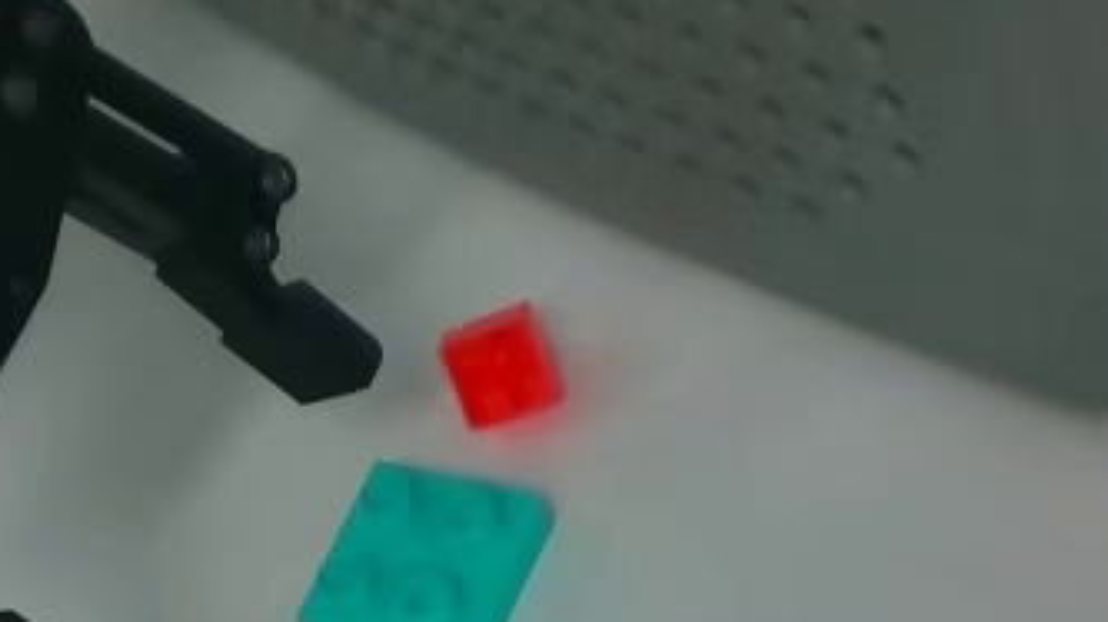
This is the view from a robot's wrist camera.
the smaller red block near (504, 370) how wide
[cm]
Approx. 1.7 centimeters.
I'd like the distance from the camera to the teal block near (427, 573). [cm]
Approx. 31.5 centimeters.
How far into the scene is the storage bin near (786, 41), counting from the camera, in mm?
Approx. 247 millimeters.
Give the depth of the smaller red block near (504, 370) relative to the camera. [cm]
Approx. 32.8 centimeters.
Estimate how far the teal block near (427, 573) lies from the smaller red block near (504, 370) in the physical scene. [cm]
Approx. 3.8 centimeters.
